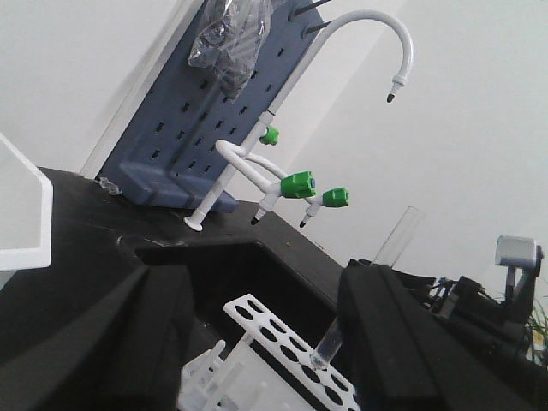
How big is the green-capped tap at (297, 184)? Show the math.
Actual size ≈ 5.4 cm
Endpoints: (281, 186), (314, 183)
Apparent size = √((314 - 281)² + (186 - 183)²) = 33 px
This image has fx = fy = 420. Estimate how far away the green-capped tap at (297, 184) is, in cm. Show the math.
Depth = focal length × actual size / apparent size = 420 × 5.4 / 33 = 68.7 cm
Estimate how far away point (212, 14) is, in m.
0.692
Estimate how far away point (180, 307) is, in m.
0.100
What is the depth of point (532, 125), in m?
1.242
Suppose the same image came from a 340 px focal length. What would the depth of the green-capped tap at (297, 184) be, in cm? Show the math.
Depth = focal length × actual size / apparent size = 340 × 5.4 / 33 = 55.6 cm
